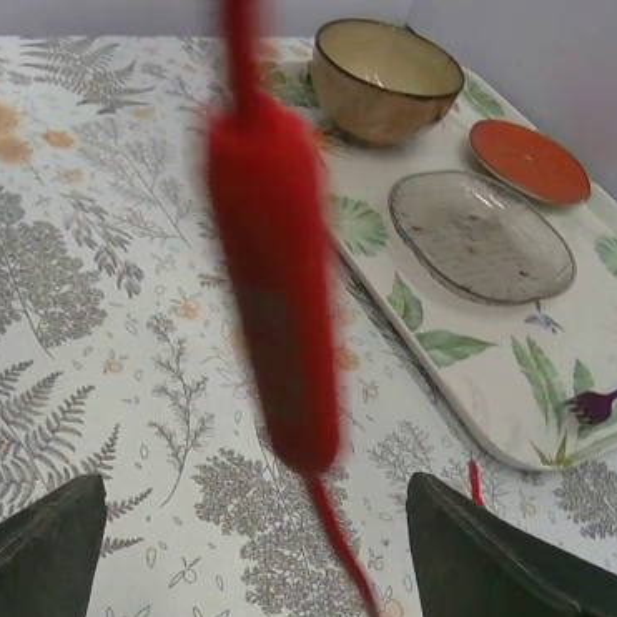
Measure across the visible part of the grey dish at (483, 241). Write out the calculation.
True span ~ 14.0 cm
Edges: (416, 175), (541, 300)
Span in the image = sqrt((541 - 416)**2 + (300 - 175)**2) = 177 px
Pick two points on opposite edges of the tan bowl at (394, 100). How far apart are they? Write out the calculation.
True span ~ 11.6 cm
Edges: (314, 48), (442, 117)
Span in the image = sqrt((442 - 314)**2 + (117 - 48)**2) = 145 px
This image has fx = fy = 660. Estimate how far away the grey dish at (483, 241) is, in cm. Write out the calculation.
Distance from the camera = focal length * true span / span in the image = 660 * 14.0 / 177 = 52.2 cm
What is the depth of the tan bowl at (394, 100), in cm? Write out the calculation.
Distance from the camera = focal length * true span / span in the image = 660 * 11.6 / 145 = 52.8 cm
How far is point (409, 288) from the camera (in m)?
0.473
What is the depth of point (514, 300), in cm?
48.6
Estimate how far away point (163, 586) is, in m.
0.312
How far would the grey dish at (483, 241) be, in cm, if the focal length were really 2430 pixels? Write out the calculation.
Distance from the camera = focal length * true span / span in the image = 2430 * 14.0 / 177 = 192.2 cm
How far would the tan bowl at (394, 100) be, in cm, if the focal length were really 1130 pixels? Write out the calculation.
Distance from the camera = focal length * true span / span in the image = 1130 * 11.6 / 145 = 90.4 cm
